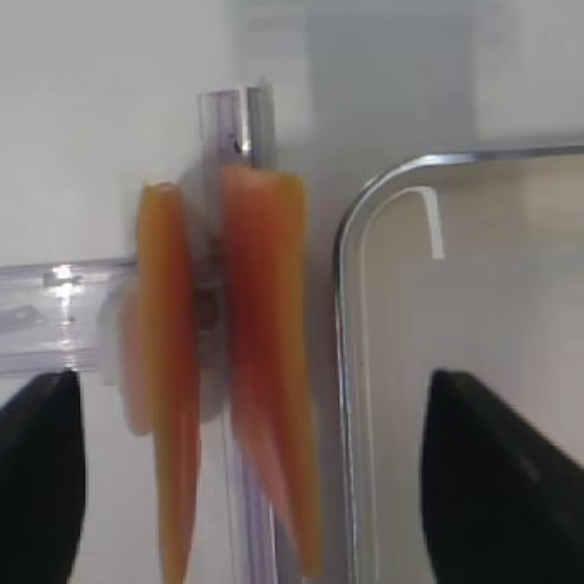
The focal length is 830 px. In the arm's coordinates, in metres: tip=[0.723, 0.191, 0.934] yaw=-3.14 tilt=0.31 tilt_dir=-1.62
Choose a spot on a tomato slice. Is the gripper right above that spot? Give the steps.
Tomato slice: pixel (166, 270)
Going straight down, the gripper lands at: (247, 325)
Error right in the picture ≈ -0.017 m
Error up in the picture ≈ 0.012 m
Picture right, in the arm's axes = (cos(yaw), sin(yaw)) = (cos(-3.14), sin(-3.14)) = (-1.000, -0.002)
Picture up, in the arm's axes = (-sin(yaw), cos(yaw)) = (0.002, -1.000)
Move = error right * picture right + error up * picture up = -0.017 * (-1.000, -0.002) + 0.012 * (0.002, -1.000) = (0.017, -0.012) m
New position = tip + move = (0.723, 0.191) + (0.017, -0.012) = (0.740, 0.179) m
Length of the move = sqrt(0.017^2 + (-0.012)^2) = 0.021 m
Lined up (within 0.02 m)? 0.021 >= 0.02, so no
